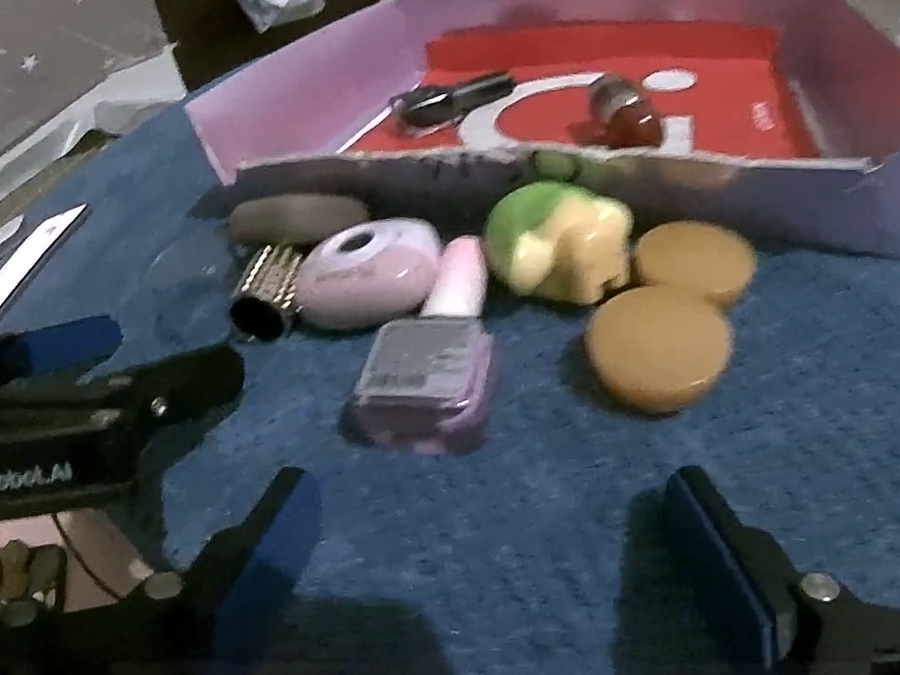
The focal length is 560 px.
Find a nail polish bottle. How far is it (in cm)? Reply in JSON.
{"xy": [421, 373], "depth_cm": 14.2}
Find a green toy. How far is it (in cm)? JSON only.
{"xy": [560, 239], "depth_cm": 16.4}
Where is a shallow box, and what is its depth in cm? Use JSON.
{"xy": [896, 208], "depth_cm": 15.1}
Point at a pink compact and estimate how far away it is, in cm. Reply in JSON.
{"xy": [365, 269], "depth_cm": 17.5}
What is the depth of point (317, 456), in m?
0.15
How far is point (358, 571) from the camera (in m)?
0.12
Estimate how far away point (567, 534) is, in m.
0.12
